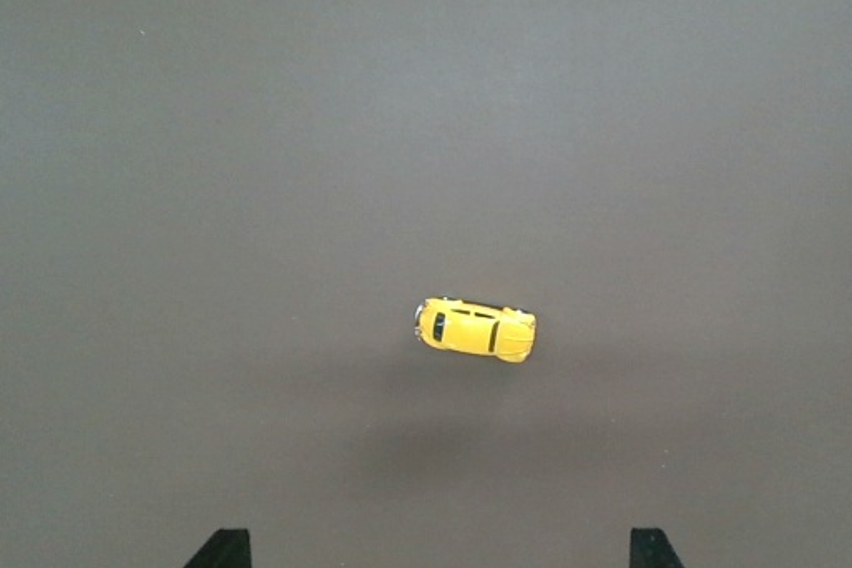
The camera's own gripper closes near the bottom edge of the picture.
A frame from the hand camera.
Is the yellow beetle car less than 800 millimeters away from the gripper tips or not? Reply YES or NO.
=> YES
